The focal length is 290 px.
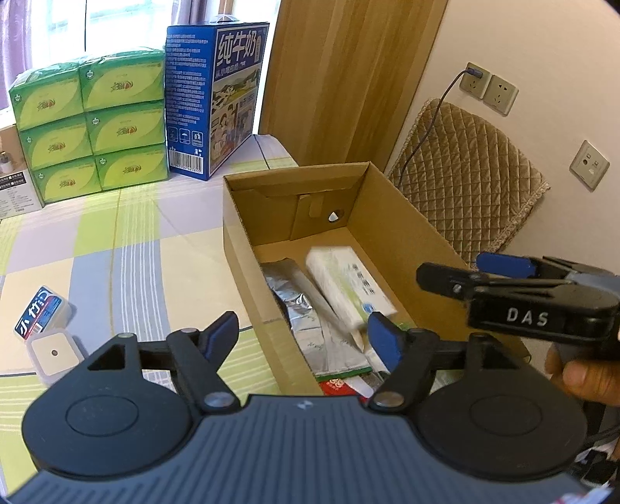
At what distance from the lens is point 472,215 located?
65.3 centimetres

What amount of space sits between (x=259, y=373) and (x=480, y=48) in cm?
88.4

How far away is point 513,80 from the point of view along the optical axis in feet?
1.615

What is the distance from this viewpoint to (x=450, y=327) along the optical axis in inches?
12.62

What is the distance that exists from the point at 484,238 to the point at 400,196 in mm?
425

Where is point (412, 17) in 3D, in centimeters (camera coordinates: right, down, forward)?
(28.1, -62.0, 55.1)

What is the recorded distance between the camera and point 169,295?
1.090ft

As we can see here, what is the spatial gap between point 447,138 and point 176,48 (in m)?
0.671

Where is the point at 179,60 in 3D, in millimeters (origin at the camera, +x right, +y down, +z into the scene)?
(-190, -282, 334)

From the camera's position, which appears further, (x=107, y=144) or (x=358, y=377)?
(x=107, y=144)

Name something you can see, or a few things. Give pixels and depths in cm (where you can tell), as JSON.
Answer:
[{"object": "open cardboard box", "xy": [391, 233], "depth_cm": 38.8}, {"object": "blue milk carton", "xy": [217, 97], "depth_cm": 40.2}, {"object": "red packet", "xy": [337, 386], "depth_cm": 25.0}, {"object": "white tissue pack", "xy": [349, 287], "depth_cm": 34.6}, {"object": "blue-and-white small box", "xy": [43, 310]}, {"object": "silver foil pouch", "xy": [298, 306], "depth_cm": 28.6}]

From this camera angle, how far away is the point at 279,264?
0.355 meters

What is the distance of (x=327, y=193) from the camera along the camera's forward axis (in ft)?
1.293

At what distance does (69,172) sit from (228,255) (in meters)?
0.326

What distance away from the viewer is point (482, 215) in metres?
0.626

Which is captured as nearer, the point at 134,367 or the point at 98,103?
the point at 134,367

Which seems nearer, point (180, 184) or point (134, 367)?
point (134, 367)

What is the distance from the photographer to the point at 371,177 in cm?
39.5
